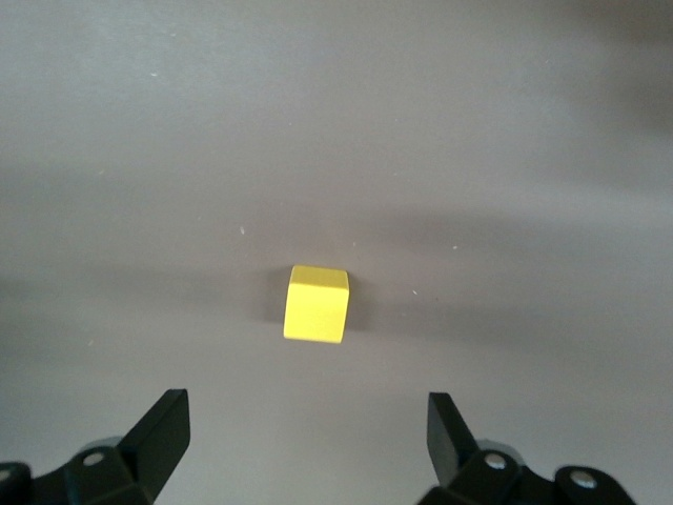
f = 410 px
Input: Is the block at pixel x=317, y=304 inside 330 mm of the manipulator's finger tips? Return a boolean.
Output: True
